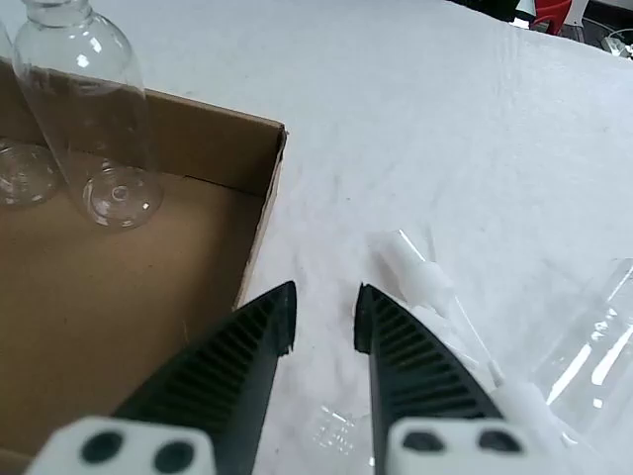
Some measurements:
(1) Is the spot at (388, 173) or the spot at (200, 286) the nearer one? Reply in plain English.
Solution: the spot at (200, 286)
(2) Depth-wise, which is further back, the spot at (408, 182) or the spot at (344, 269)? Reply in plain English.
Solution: It's the spot at (408, 182).
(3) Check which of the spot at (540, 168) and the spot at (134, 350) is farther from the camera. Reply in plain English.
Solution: The spot at (540, 168).
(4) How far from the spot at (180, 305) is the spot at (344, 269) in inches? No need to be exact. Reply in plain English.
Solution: Around 3 in, point to point.
